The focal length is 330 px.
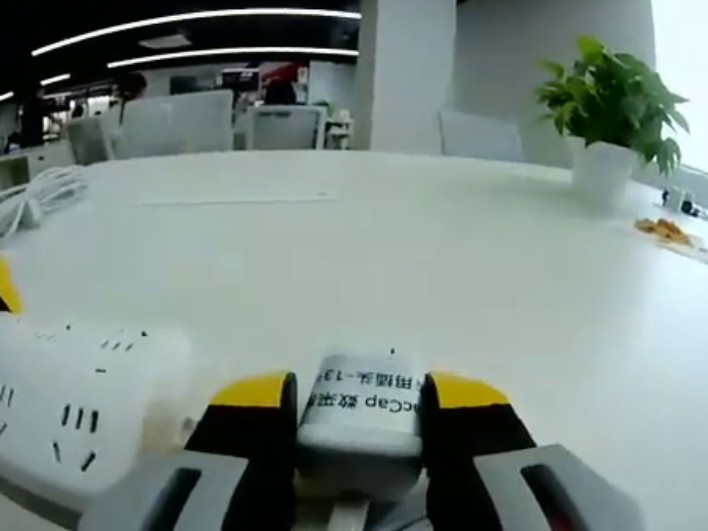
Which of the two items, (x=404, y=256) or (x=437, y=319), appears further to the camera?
(x=404, y=256)

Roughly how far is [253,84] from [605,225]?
520.3 cm

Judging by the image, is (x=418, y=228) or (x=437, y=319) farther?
(x=418, y=228)

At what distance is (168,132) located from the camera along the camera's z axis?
1.00 meters

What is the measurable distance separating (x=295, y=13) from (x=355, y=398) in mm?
5116

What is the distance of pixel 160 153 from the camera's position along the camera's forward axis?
1.02 meters

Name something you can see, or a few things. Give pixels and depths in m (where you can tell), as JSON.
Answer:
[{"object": "long white plastic power strip", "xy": [38, 390]}, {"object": "round white bench", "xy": [517, 267], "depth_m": 0.254}, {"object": "small white block charger", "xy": [363, 404], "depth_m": 0.086}, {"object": "green potted plant", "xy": [611, 110], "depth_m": 0.420}]

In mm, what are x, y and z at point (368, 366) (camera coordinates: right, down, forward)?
(4, 32, 101)

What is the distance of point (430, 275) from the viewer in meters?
0.24

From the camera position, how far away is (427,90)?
8.290 feet

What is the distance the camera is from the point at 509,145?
1.29m

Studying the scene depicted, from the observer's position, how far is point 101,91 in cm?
353.4

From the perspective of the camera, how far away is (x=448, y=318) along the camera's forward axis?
188 mm

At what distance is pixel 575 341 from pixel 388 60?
2.83 metres

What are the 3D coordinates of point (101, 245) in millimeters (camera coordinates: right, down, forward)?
(-241, -12, 250)

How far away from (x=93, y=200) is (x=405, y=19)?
2.83 metres

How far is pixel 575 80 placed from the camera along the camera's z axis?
1.596ft

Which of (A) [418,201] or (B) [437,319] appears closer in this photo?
(B) [437,319]
